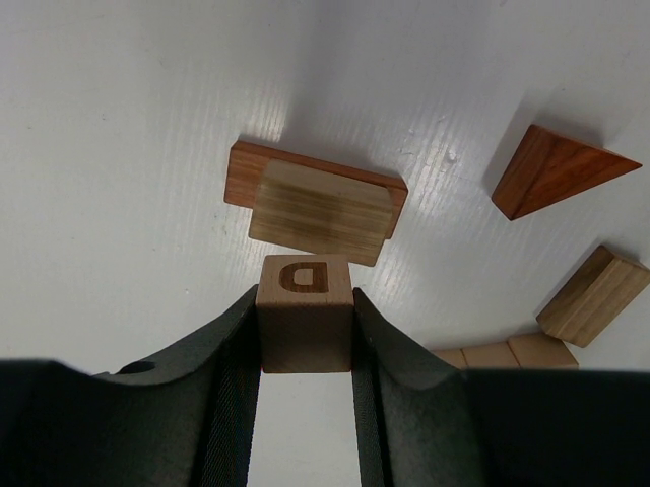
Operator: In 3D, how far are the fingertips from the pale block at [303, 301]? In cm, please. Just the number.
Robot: 2.8
